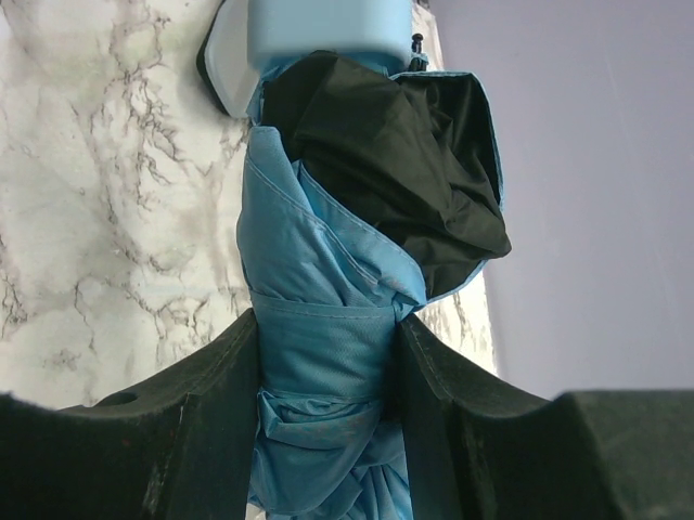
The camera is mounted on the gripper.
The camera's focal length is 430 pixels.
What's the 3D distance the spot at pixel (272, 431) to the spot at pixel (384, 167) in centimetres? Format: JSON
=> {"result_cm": 7.7}
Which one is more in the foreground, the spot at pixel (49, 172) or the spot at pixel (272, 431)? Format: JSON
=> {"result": "spot at pixel (272, 431)"}
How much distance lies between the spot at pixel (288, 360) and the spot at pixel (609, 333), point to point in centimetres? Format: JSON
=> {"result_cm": 57.4}
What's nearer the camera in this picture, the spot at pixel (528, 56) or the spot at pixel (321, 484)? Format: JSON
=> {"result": "spot at pixel (321, 484)"}
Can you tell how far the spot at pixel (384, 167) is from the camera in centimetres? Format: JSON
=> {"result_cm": 10.2}
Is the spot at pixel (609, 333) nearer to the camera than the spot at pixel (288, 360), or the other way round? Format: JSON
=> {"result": "spot at pixel (288, 360)"}
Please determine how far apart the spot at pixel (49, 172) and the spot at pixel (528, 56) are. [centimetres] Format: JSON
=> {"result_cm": 66.0}
